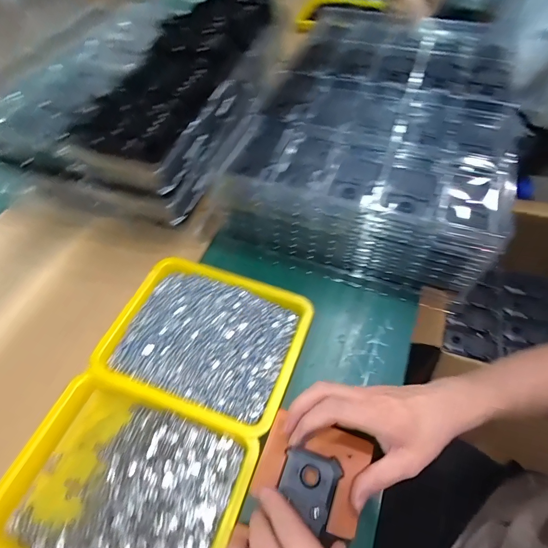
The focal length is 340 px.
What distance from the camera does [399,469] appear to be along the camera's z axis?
288mm

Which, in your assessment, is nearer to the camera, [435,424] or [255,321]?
[435,424]

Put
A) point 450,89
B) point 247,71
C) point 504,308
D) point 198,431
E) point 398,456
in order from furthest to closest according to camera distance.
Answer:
point 504,308 > point 247,71 > point 450,89 > point 198,431 > point 398,456

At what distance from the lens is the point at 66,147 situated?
1.413 feet

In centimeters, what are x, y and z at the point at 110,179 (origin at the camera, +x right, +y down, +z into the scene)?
(-20.3, -11.5, 43.0)

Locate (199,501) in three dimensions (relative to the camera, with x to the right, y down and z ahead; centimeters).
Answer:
(-7.2, 21.9, 31.4)

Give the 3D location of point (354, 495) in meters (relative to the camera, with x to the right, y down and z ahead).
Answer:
(0.071, 0.199, 0.292)

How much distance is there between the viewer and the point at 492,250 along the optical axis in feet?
1.152

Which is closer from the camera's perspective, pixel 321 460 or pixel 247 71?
pixel 321 460

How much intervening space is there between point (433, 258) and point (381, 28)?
492 millimetres

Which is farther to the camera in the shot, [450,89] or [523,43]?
[523,43]

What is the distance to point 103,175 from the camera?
0.429 meters

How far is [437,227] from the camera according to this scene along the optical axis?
37.4cm

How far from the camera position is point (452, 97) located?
49.6 centimetres

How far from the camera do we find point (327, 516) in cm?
28.9

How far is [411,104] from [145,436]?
55.5cm

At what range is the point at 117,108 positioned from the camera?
0.428 m

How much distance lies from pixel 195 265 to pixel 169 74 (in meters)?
0.288

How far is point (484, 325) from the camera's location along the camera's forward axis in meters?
0.753

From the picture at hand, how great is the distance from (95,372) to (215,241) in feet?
0.755

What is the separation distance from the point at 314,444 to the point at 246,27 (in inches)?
24.98

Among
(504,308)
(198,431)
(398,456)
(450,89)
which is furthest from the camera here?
(504,308)

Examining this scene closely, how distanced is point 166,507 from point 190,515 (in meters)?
0.025
